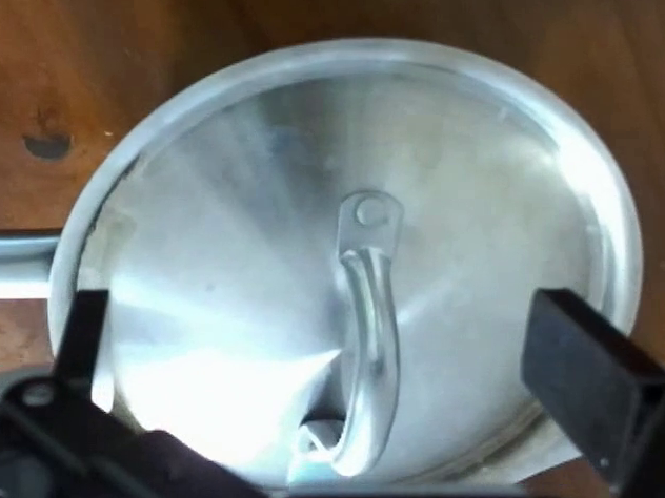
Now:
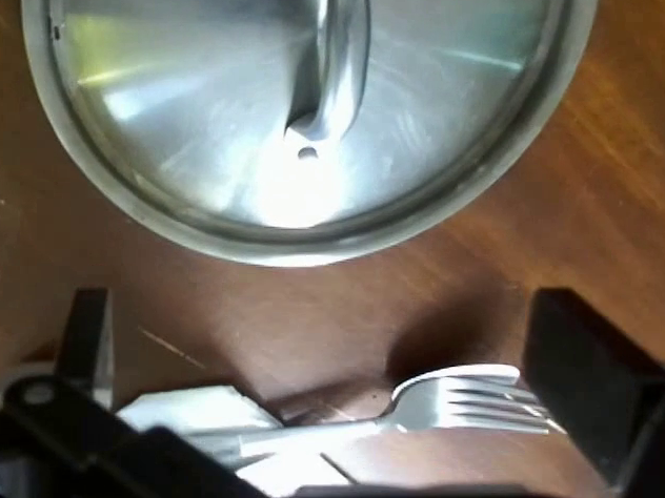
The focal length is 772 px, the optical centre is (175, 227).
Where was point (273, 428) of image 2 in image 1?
out of view
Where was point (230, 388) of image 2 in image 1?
out of view
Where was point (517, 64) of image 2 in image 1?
out of view
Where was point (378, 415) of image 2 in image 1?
out of view
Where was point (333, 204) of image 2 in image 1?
out of view
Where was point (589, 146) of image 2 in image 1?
out of view
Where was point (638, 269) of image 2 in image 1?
out of view
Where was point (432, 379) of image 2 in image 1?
out of view
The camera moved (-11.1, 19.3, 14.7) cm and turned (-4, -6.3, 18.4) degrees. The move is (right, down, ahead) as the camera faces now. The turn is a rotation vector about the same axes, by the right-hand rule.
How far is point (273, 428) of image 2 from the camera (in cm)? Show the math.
In image 1: out of view, so can't triangulate
Estimated depth ≈ 34.7 cm
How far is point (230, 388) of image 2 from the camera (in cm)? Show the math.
In image 1: out of view, so can't triangulate
Estimated depth ≈ 34.1 cm
